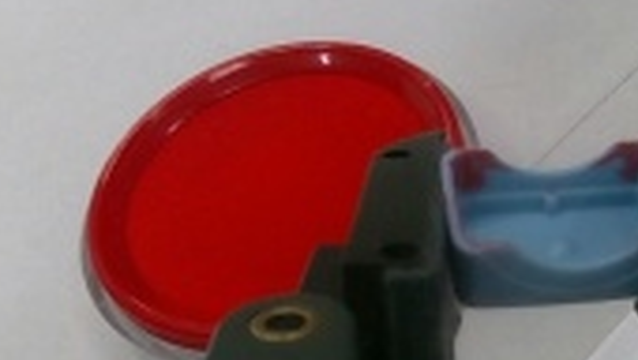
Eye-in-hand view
Prompt: Let me know the depth of the red dish located at (268, 196). Roughly is fine.
Response: 0.17 m

Prompt: I need to know if the surface at (298, 271) is closer than 0.074 m to the camera. Write 1 for yes and 0 for no.
Response: 0

Prompt: From the surface at (148, 346), how far is the red dish located at (268, 196)? Roughly is fine.
Response: 0.04 m

Prompt: How much is the distance from the surface at (298, 271) to the surface at (572, 54)? Roughly is fine.
Response: 0.08 m

Prompt: the camera and the surface at (88, 125) more than 0.4 m apart? Write 1 for yes and 0 for no.
Response: 0

Prompt: distance from the surface at (245, 5) to the surface at (121, 223)? Roughly is fine.
Response: 0.08 m

